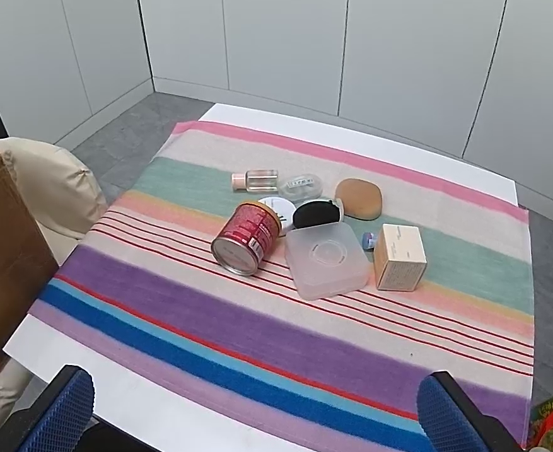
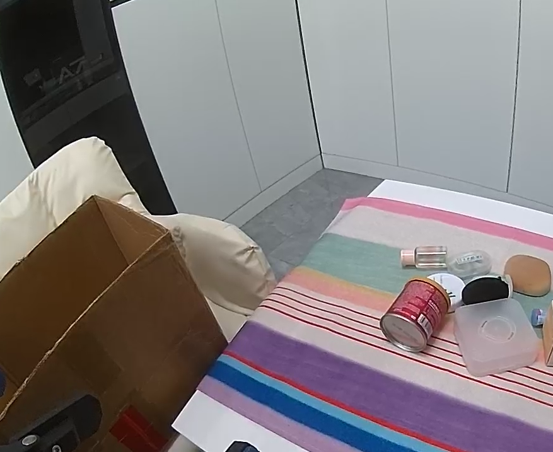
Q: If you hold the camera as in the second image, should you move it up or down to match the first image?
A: down
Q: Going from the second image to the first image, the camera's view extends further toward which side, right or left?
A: right
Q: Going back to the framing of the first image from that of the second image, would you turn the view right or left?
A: right
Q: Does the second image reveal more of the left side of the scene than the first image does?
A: yes
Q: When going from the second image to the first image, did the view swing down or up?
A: down
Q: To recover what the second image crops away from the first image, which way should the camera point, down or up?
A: down
